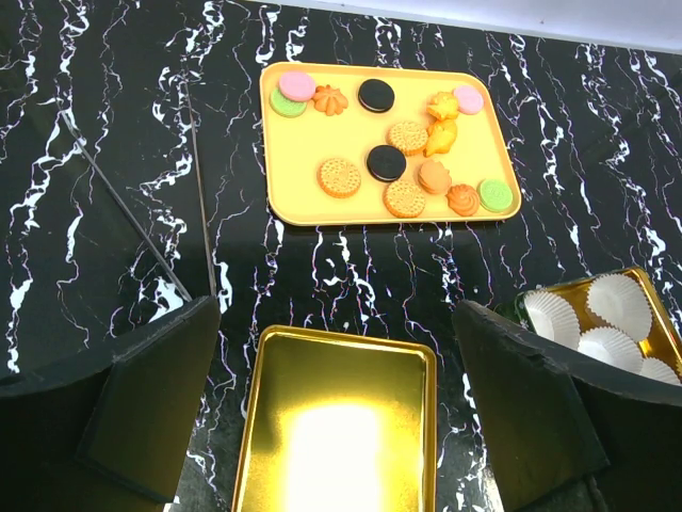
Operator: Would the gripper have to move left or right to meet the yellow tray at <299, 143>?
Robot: The lateral correction needed for the yellow tray at <299, 143> is to the left.
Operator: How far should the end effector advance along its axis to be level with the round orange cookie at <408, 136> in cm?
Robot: Projected onto the approach axis, the distance from the fingertips to the round orange cookie at <408, 136> comes to 35.8 centimetres.
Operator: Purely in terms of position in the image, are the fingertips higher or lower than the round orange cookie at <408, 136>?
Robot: In the image, the fingertips appear lower than the round orange cookie at <408, 136>.
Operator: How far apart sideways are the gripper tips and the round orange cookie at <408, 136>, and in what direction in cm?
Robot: Taken left-right from the claw, the round orange cookie at <408, 136> is located 7.9 centimetres to the right.
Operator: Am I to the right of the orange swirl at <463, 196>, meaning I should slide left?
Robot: No
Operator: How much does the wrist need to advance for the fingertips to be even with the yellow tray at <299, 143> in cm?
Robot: The forward offset of the yellow tray at <299, 143> from the gripper's fingertips along the approach axis is 33.3 centimetres.
